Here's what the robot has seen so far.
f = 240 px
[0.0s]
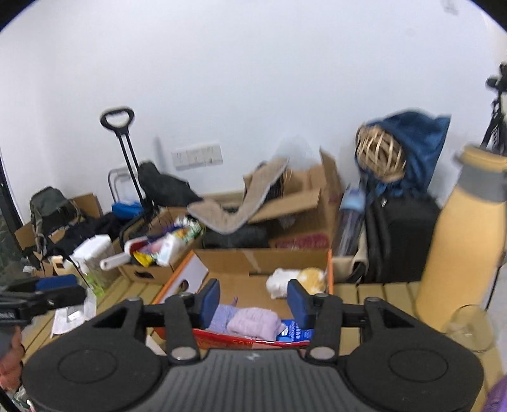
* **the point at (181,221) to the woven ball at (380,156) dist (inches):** 28.7
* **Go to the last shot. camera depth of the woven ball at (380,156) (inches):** 27.3
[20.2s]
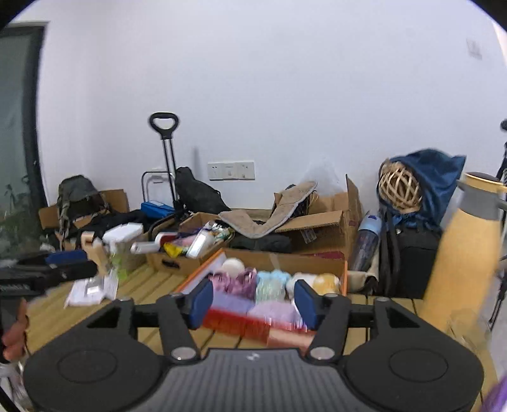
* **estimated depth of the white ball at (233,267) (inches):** 23.0
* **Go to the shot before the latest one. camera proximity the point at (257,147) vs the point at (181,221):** point at (181,221)
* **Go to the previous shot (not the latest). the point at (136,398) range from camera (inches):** 1.4
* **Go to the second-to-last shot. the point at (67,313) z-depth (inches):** 20.2
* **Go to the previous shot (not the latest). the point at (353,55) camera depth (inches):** 26.0
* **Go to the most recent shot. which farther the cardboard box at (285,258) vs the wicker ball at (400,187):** wicker ball
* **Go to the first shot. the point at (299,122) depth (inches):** 34.2
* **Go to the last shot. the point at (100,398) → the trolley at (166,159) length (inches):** 41.8
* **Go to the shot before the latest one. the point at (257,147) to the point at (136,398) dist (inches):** 39.5
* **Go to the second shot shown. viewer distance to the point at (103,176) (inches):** 60.5
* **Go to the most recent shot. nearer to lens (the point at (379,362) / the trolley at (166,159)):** point at (379,362)
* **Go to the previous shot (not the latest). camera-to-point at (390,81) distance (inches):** 26.4
